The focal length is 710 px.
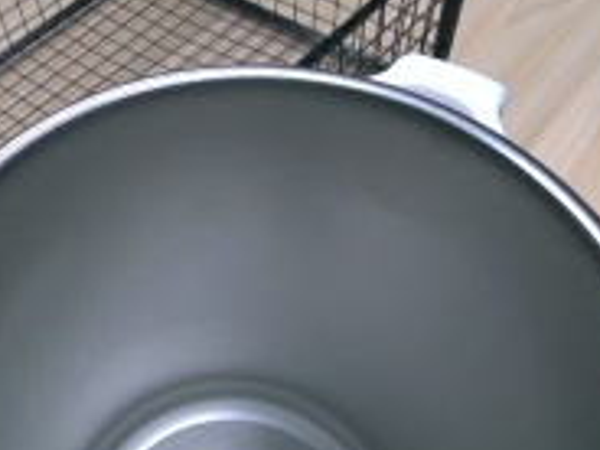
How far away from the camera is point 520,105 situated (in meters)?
0.38

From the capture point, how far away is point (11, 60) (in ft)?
1.28

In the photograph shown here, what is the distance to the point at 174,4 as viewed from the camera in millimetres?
424

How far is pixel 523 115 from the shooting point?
1.234 feet

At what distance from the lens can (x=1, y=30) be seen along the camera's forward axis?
15.94 inches
